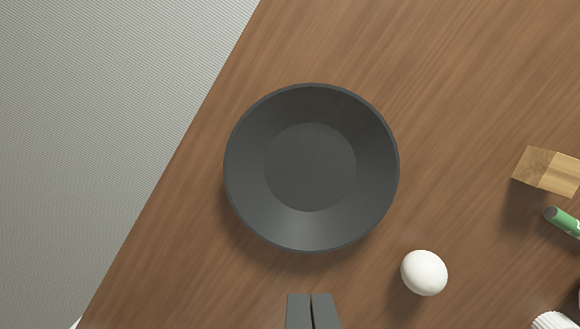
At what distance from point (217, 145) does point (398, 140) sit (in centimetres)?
16.5

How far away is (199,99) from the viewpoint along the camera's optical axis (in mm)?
1024

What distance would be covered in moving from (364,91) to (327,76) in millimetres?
35

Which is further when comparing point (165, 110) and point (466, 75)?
point (165, 110)

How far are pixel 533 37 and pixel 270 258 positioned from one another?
0.301 meters

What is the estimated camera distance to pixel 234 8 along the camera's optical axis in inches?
37.49

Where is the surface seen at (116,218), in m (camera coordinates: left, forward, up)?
(0.673, 1.140, -0.208)

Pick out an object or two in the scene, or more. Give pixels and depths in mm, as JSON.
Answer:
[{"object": "plate", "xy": [311, 168], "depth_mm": 268}, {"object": "block", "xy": [548, 171], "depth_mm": 236}, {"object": "battery", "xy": [562, 221], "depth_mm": 263}, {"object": "ball", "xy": [424, 273], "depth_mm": 255}]

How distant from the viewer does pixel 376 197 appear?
0.855 ft

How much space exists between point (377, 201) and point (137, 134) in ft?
3.367

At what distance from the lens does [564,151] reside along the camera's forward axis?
0.263 m

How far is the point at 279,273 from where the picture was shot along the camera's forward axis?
30.0 cm

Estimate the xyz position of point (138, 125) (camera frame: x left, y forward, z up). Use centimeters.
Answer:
(54.2, 105.2, 13.8)

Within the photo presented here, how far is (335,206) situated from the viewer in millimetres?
276

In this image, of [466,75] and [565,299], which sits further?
[565,299]

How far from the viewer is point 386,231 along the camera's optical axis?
28.6cm

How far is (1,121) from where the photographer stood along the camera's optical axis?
3.481ft

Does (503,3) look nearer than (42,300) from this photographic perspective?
Yes
